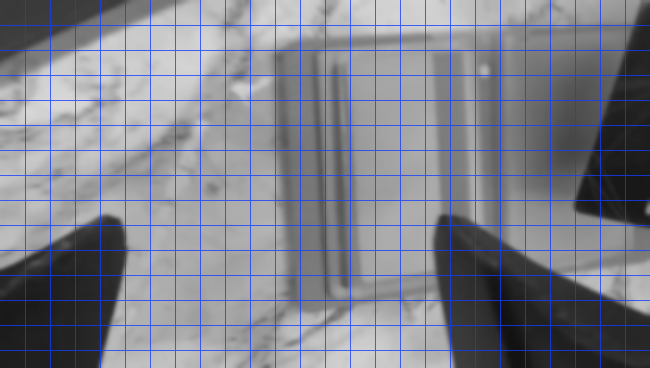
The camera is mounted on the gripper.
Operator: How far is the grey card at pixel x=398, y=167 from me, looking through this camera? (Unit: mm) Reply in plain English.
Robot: About 233 millimetres.
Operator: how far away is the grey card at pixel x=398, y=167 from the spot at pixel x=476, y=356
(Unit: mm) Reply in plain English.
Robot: I get 118 millimetres.
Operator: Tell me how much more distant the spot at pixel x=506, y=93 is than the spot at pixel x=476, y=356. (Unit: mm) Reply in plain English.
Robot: The spot at pixel x=506, y=93 is 116 millimetres farther back.
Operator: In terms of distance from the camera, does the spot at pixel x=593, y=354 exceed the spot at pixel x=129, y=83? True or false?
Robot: false
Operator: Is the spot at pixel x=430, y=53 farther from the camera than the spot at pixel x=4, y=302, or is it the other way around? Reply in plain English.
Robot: The spot at pixel x=430, y=53 is farther.
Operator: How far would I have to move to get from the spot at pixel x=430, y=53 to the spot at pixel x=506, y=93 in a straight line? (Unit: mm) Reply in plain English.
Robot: I'd say 35 millimetres.
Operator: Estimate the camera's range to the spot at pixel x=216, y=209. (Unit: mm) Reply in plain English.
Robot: Close to 227 millimetres.
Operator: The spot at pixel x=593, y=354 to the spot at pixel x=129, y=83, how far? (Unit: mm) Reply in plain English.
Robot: They're about 178 millimetres apart.
